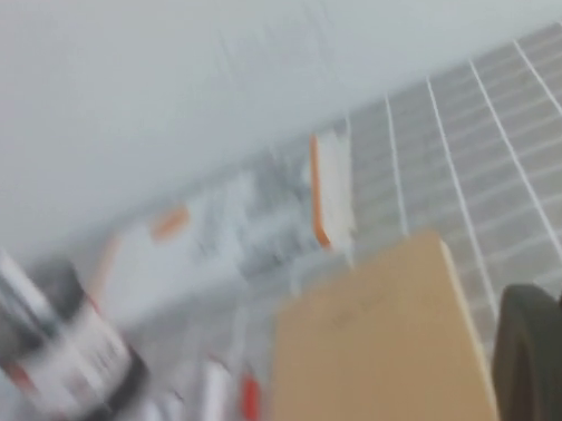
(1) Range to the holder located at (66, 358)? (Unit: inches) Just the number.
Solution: 19.5
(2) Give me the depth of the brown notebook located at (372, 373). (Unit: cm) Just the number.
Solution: 38.5
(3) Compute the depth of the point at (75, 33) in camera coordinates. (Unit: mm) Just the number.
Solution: 750
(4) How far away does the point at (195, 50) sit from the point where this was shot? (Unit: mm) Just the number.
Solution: 745
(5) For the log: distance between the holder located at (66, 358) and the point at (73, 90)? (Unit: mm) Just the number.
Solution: 392
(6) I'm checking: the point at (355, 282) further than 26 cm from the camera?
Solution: yes
